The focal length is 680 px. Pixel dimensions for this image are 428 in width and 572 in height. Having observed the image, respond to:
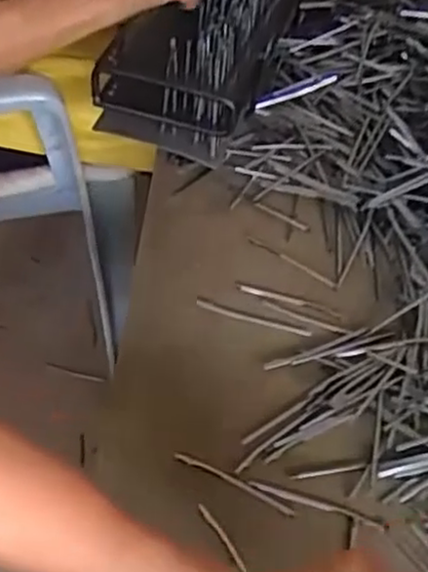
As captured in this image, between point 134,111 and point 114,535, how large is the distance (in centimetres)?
46.6

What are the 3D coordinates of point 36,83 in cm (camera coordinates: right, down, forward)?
(-18.2, -20.6, 69.6)

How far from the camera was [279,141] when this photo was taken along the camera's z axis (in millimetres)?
767

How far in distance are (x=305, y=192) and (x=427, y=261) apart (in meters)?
0.138

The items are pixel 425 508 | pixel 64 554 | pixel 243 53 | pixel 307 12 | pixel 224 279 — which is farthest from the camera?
pixel 307 12

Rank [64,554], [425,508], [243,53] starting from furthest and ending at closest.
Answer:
[243,53] → [425,508] → [64,554]

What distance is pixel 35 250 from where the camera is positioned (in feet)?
4.093

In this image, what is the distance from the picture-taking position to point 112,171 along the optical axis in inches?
33.27

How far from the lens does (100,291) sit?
844 mm

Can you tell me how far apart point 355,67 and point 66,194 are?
0.370 metres

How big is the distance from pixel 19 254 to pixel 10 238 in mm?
36

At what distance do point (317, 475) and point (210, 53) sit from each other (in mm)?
402

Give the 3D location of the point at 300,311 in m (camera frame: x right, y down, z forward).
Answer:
(0.078, 0.025, 0.639)

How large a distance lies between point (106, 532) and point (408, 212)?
48.8 centimetres

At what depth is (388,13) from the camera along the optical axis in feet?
2.819

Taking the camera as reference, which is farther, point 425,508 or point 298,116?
point 298,116

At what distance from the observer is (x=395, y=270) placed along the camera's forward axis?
0.687 m

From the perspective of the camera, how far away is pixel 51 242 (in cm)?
124.7

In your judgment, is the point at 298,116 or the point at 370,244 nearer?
the point at 370,244

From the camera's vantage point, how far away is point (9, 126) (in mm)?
771

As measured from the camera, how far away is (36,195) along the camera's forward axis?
2.760 feet

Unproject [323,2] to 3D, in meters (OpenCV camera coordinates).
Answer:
(0.138, -0.365, 0.933)

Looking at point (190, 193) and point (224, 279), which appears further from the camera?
point (190, 193)
